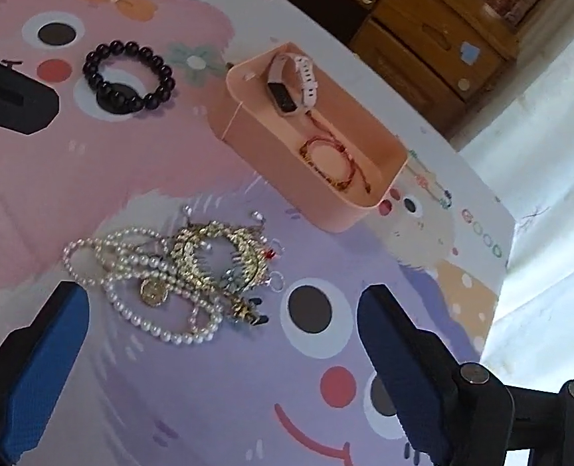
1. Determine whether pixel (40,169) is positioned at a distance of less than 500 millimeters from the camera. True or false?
true
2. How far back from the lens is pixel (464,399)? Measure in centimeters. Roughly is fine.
8 centimeters
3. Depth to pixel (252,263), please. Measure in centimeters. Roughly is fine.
31 centimeters
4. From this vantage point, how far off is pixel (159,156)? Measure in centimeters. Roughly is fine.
33 centimeters
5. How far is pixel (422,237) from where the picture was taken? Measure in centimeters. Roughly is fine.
43 centimeters
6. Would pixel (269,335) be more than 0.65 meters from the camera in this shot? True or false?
false
